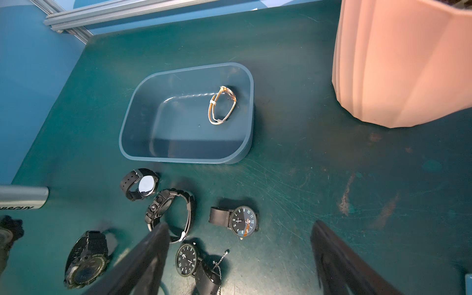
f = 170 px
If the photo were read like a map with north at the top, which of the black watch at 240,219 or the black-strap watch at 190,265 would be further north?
the black watch

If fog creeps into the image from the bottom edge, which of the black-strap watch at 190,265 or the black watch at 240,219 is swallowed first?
the black-strap watch

